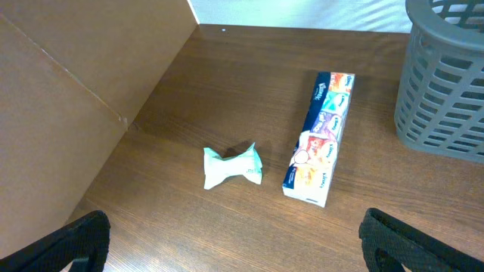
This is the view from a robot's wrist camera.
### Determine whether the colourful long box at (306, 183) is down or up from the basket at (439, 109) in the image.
Down.

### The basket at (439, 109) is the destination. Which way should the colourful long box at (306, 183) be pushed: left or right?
Right.

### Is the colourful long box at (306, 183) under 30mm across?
Nope.

